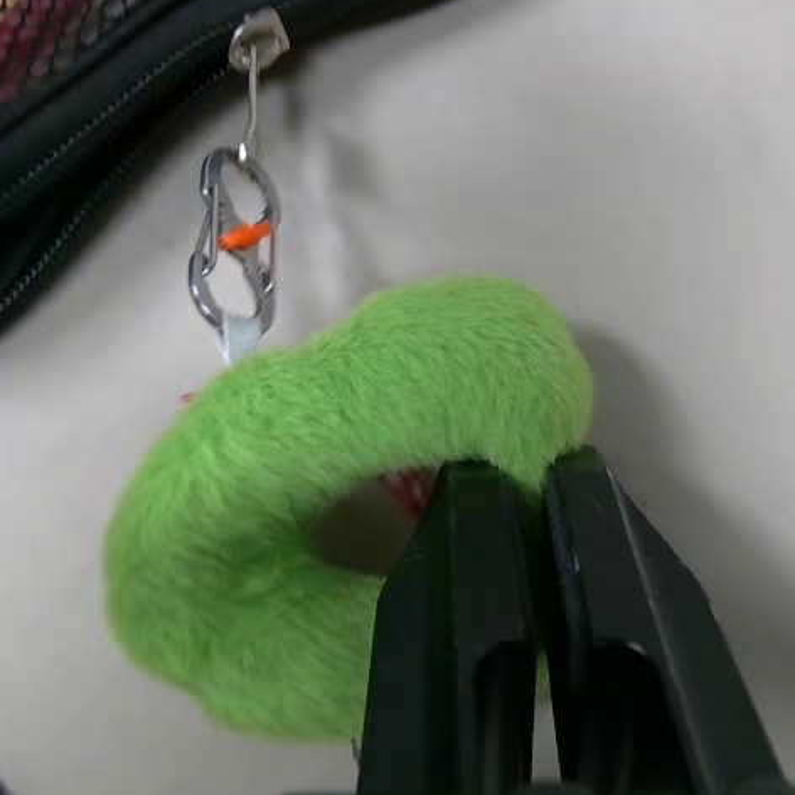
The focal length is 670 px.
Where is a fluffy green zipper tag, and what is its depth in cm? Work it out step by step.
Position in the image: (354, 477)
Edges: (181, 688), (492, 279)
Size in pixels = sqrt((492 - 181)**2 + (688 - 279)**2) = 514 px
True size ~ 6.9 cm
Distance from the camera = focal length * true size / size in pixels = 670 * 6.9 / 514 = 9.0 cm
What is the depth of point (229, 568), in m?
0.087
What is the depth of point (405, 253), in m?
0.123
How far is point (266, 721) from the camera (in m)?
0.087
